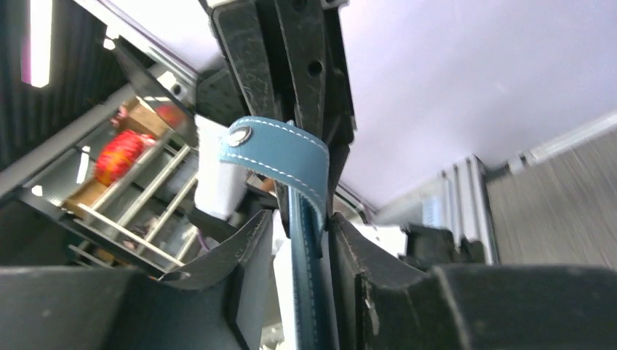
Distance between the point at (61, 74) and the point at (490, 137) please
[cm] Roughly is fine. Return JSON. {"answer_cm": 380}
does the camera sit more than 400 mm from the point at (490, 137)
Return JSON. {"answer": true}
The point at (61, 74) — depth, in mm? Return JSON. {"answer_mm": 3055}
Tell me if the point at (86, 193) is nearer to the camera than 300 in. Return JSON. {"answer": true}
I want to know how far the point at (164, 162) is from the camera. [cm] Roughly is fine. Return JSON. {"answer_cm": 407}
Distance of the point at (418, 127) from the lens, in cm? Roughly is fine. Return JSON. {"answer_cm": 65}
